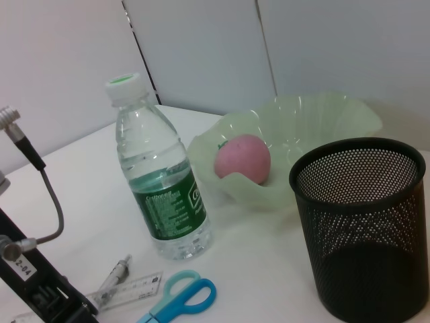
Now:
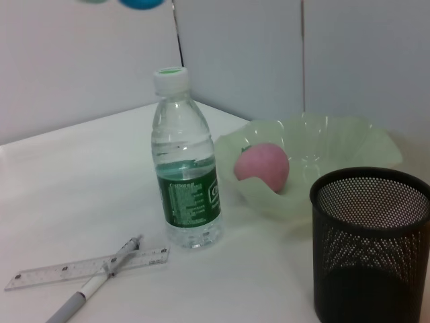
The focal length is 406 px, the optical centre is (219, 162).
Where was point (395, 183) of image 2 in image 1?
[377, 151]
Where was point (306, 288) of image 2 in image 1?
[308, 277]
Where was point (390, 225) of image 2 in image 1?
[381, 196]
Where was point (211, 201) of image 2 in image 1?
[193, 206]
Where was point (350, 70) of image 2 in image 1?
[313, 45]
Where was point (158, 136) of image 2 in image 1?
[124, 150]
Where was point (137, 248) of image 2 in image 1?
[126, 272]
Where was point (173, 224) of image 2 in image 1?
[158, 238]
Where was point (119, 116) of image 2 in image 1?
[92, 136]
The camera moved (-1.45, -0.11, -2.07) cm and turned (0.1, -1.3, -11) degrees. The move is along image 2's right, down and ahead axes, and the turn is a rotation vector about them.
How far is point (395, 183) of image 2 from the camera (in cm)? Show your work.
Match in image 1: (377, 151)
Lens distortion: small
Without the rotation = (377, 151) rotated by (-0.1, 1.3, 11) degrees = (387, 183)
Parallax in x = 387 - 395 = -8 px, too small to triangulate
Depth by eye ≈ 30.6 cm
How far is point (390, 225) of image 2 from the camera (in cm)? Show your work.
Match in image 1: (381, 196)
Lens distortion: small
Without the rotation = (381, 196) rotated by (-0.1, 1.3, 11) degrees = (382, 228)
Parallax in x = 382 - 390 = -8 px, too small to triangulate
Depth by eye ≈ 32.3 cm
